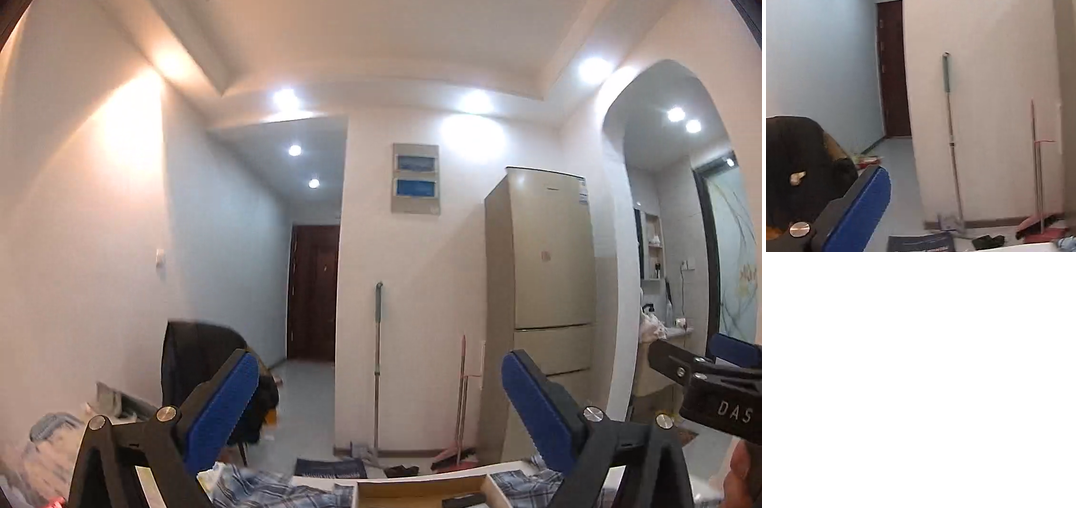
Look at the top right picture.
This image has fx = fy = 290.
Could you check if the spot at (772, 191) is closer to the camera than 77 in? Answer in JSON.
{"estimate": true}
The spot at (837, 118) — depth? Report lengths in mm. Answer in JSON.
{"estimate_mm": 3357}
